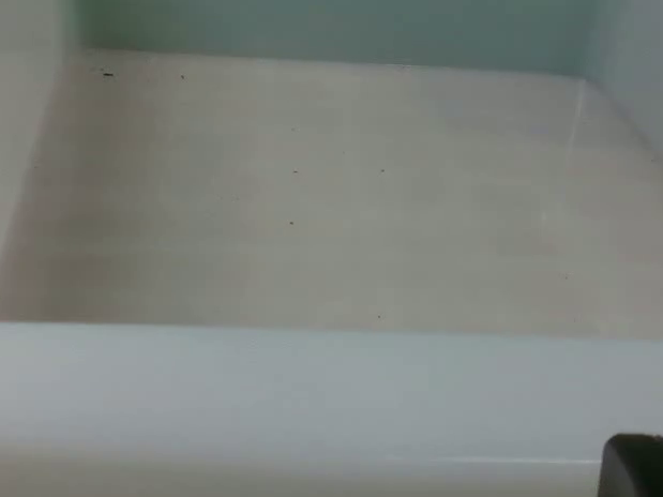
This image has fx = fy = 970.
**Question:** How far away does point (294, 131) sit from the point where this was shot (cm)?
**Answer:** 52.9 cm.

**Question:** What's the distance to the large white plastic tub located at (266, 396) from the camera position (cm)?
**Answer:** 13.3 cm.

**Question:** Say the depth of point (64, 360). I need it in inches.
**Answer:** 5.3 in.

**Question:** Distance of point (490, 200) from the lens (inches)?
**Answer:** 19.2 in.

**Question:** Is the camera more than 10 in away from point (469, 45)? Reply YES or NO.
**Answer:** YES.

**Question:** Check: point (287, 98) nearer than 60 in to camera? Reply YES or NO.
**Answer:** YES.

